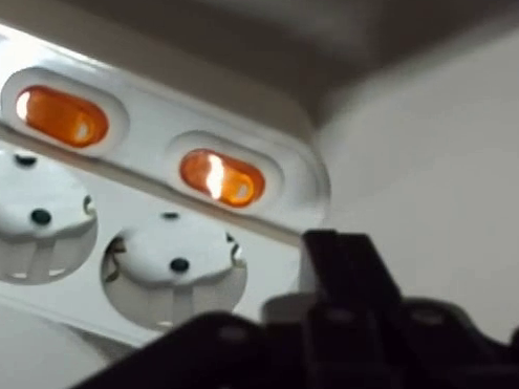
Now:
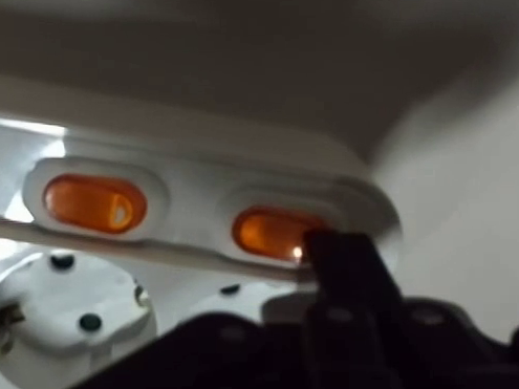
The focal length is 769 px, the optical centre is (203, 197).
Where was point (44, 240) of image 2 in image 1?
[11, 139]
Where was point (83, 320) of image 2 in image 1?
[35, 213]
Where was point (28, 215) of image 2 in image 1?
[0, 114]
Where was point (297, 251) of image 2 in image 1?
[237, 198]
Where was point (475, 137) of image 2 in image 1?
[421, 124]
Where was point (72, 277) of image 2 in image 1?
[31, 175]
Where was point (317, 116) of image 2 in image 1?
[283, 75]
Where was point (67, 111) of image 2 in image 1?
[53, 28]
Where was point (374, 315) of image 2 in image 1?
on the gripper
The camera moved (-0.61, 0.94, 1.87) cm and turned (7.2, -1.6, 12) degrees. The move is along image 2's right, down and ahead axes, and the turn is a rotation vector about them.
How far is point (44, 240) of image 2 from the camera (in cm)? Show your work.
Same point in image 1: (11, 139)
Lens distortion: small
Without the rotation = (11, 139) rotated by (-7.2, 1.6, -12) degrees = (36, 274)
Disparity in y = 274 − 240 = 34 px
Pixels from centre = 274 − 197 = 77 px
Depth = (focal length × move down − pixels from centre × move ahead) ÷ disparity = (769 × 0.94 − 77 × 1.87) ÷ 34 = (722.86 − 143.99) ÷ 34 = 578.87 ÷ 34 = 17.0 cm
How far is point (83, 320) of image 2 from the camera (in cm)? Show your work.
Same point in image 1: (35, 213)
Lens distortion: small
Without the rotation = (35, 213) rotated by (-7.2, 1.6, -12) degrees = (72, 342)
Disparity in y = 342 − 320 = 22 px
Pixels from centre = 342 − 197 = 145 px
Depth = (focal length × move down − pixels from centre × move ahead) ÷ disparity = (769 × 0.94 − 145 × 1.87) ÷ 22 = (722.86 − 271.15) ÷ 22 = 451.71 ÷ 22 = 20.5 cm
